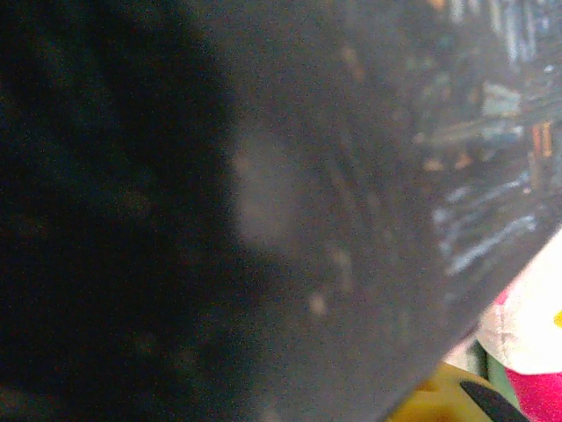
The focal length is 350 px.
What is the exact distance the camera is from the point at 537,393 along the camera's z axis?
0.634 feet

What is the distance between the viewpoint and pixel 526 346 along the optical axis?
175 mm

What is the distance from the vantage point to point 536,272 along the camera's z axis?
168 millimetres

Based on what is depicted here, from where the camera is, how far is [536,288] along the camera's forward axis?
0.548ft
